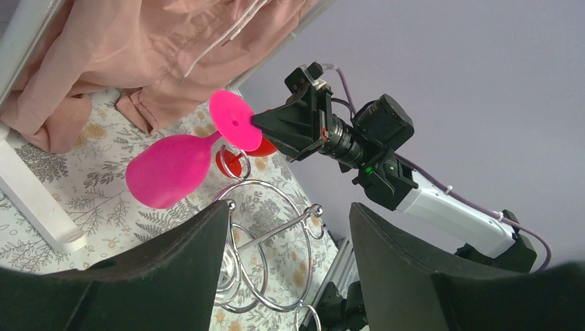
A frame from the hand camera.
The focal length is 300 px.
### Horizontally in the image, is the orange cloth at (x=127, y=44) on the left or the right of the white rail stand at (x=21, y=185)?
right

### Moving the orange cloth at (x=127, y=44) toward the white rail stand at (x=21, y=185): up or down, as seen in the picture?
down

